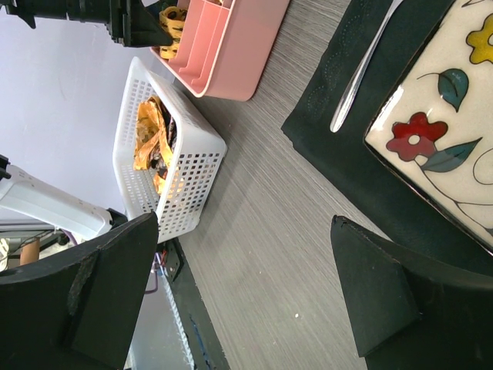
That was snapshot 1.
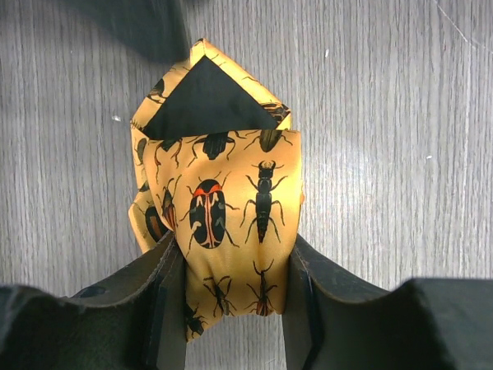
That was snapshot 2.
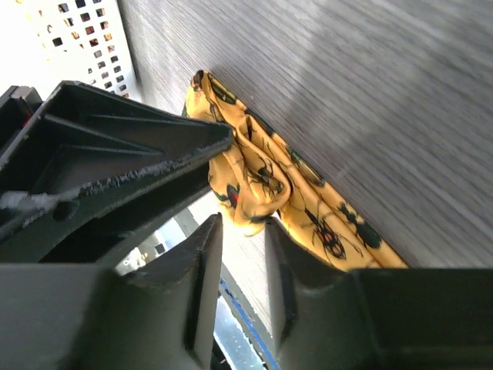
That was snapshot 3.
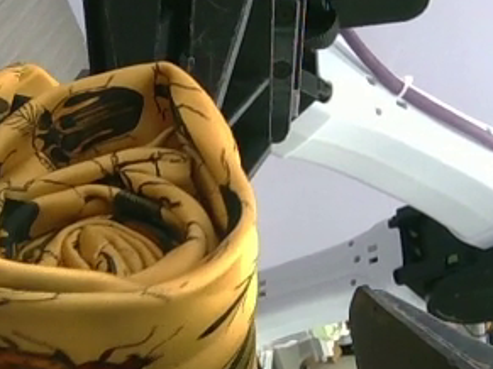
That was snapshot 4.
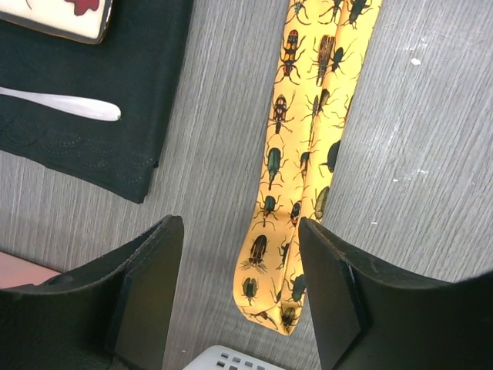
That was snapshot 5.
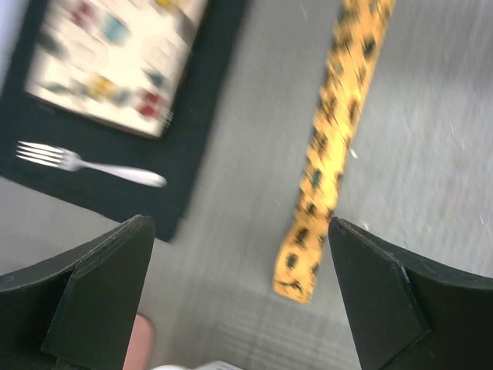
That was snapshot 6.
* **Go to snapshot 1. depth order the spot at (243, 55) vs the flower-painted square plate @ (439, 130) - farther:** spot at (243, 55)
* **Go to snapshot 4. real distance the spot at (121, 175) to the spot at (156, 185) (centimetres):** 0.9
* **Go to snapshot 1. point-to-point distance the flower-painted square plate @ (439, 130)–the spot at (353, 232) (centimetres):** 16.3
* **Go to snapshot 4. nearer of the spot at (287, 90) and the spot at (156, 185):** spot at (156, 185)
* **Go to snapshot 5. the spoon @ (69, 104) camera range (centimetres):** 25.1
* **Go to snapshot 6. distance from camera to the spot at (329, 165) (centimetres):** 31.8
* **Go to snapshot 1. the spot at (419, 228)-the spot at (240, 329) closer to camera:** spot at (419, 228)
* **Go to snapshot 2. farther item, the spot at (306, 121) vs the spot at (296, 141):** spot at (306, 121)
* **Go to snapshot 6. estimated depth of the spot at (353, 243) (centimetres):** 11.5
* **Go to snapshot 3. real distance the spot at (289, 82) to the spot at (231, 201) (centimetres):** 6.2
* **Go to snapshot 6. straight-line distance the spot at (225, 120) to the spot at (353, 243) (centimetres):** 27.5
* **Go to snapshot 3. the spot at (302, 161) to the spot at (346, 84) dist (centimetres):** 4.5
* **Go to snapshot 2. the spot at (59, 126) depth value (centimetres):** 15.9
